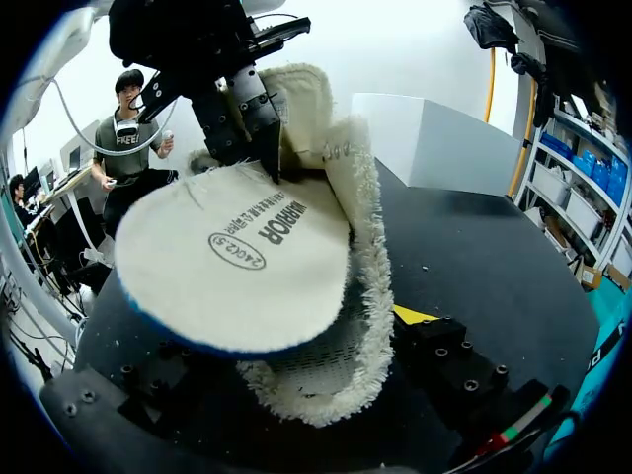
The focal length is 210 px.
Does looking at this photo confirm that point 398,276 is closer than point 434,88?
Yes

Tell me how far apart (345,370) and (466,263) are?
0.161m

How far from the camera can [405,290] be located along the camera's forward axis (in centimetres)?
14.6

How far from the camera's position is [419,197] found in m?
0.274

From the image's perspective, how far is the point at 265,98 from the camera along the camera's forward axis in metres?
0.103

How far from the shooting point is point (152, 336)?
0.098 metres

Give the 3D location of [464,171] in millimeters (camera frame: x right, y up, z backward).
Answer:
(260, 113, -289)

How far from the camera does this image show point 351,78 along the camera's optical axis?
43.42 inches

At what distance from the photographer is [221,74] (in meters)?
0.094

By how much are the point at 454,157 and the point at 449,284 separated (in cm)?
23.8

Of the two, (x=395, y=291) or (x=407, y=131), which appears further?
(x=407, y=131)

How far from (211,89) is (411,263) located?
20.6 cm

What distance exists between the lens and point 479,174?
0.294 meters

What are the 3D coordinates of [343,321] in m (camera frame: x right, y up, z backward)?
(0.015, -0.051, -0.114)

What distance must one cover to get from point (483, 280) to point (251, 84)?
24.9 centimetres

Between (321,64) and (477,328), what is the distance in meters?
1.514

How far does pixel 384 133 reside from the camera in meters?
0.352

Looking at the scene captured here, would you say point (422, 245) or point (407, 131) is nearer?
point (422, 245)

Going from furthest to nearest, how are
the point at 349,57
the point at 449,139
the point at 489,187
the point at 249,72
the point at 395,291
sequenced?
the point at 349,57 → the point at 489,187 → the point at 449,139 → the point at 395,291 → the point at 249,72

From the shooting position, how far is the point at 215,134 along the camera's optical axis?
111mm

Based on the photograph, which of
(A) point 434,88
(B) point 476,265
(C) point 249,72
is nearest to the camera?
(C) point 249,72

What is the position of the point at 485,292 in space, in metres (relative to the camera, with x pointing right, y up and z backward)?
(0.153, -0.053, -0.139)

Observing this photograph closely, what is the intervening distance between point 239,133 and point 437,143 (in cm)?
28.2
